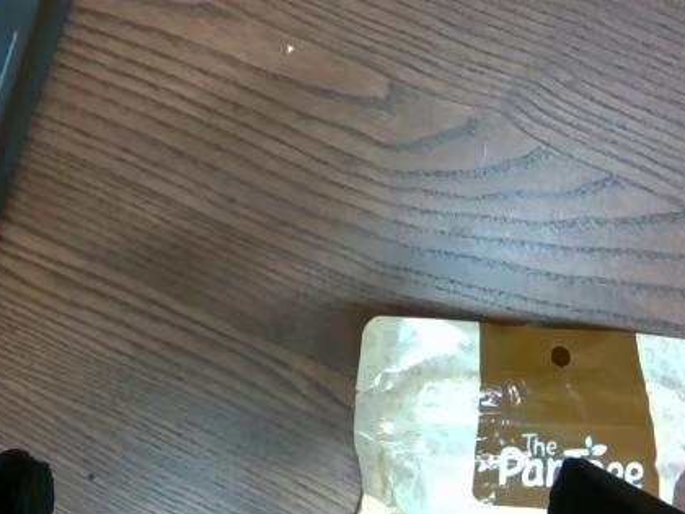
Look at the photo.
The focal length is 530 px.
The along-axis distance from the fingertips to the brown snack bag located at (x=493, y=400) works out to 84 millimeters.
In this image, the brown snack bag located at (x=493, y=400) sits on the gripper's right.
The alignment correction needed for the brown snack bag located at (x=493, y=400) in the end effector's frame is 73 millimeters right and 46 millimeters down.
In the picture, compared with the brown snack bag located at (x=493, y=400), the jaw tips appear lower.
